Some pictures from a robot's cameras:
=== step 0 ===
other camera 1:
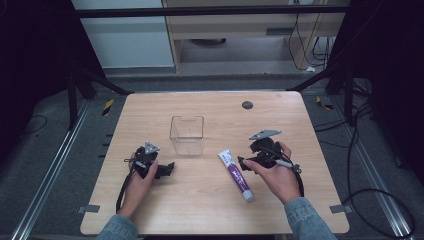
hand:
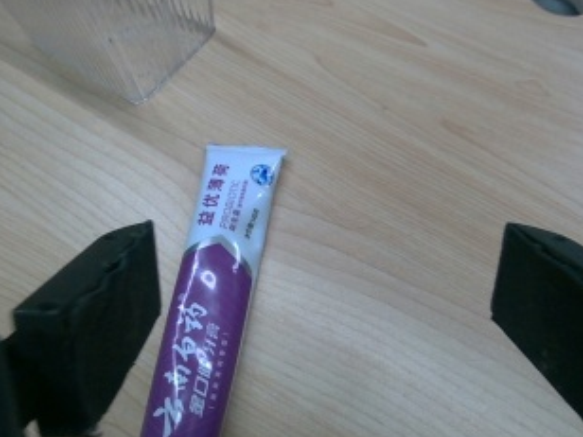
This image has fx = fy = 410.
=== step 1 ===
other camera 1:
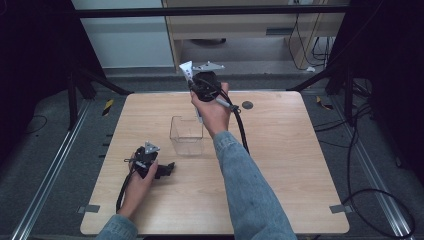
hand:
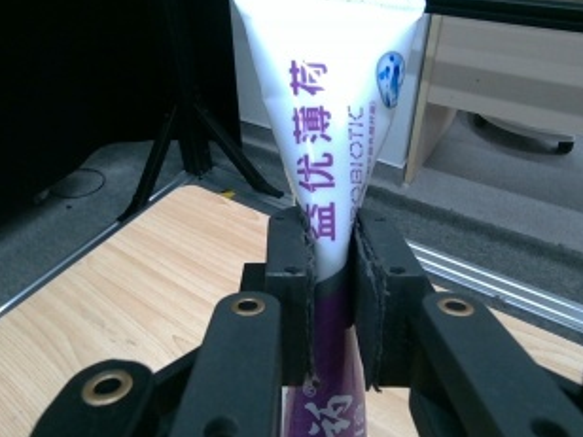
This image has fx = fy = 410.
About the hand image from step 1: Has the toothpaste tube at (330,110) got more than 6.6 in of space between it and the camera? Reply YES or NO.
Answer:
NO.
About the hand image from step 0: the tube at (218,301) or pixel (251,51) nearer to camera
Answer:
The tube at (218,301) sits closer.
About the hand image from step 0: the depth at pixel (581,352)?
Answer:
Looks like 2.7 in.
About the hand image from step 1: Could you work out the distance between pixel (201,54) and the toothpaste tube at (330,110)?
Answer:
The distance is about 56.6 in.
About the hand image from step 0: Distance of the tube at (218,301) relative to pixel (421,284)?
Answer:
Around 4.0 in, point to point.
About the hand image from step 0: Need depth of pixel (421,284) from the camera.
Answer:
Approximately 8.2 in.
